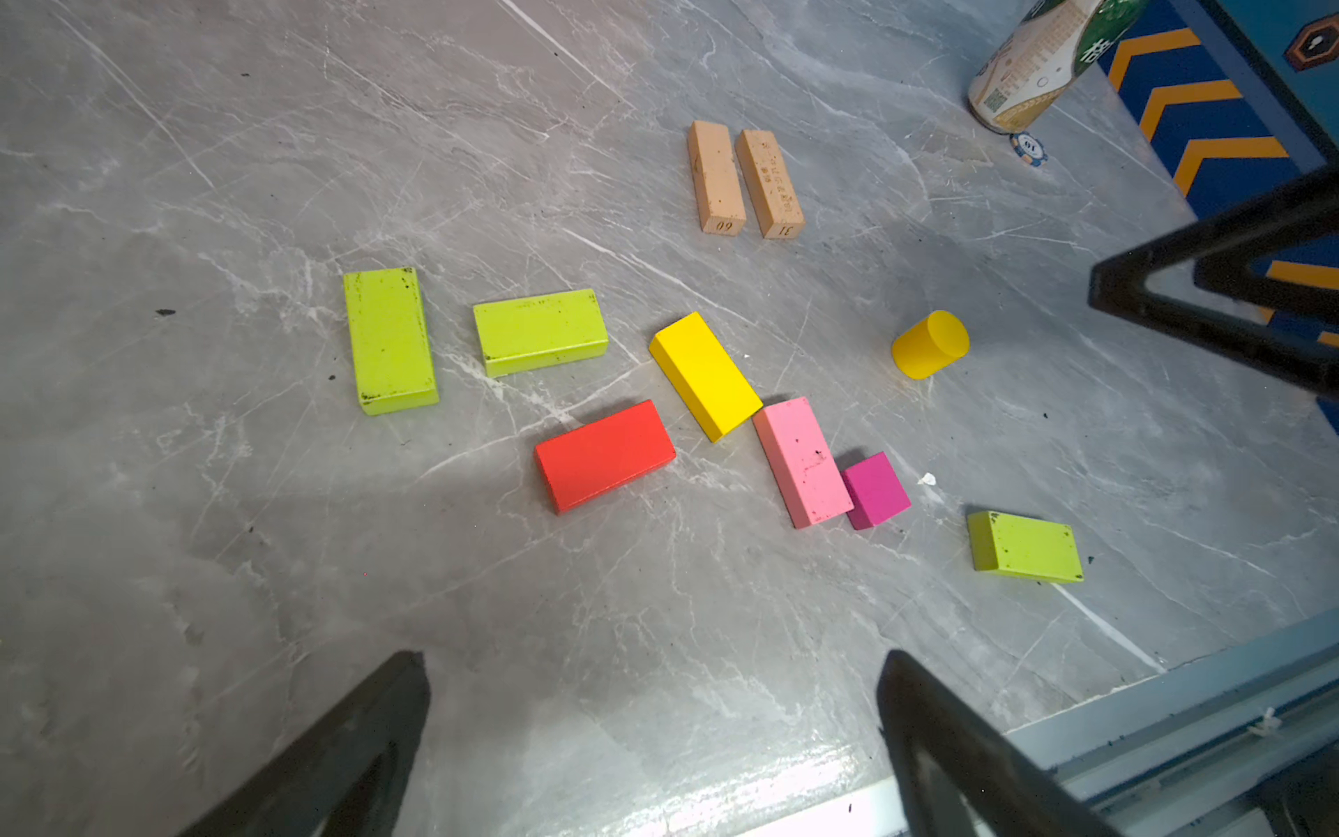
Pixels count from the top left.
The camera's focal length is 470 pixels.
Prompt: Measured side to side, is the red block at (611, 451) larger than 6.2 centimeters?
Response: Nope

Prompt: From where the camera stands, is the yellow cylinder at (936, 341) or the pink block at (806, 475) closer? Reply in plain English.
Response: Between the yellow cylinder at (936, 341) and the pink block at (806, 475), the lens is nearest to the pink block.

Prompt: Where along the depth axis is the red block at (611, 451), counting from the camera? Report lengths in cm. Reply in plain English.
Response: The camera sees the red block at (611, 451) at a depth of 21.7 centimeters.

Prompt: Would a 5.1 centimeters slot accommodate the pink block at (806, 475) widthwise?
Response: Yep

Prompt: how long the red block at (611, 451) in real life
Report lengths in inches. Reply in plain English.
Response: The physical length of the red block at (611, 451) comes to roughly 2.4 inches.

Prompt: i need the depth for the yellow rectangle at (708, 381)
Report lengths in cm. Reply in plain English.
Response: The yellow rectangle at (708, 381) sits 24.5 centimeters from the camera.

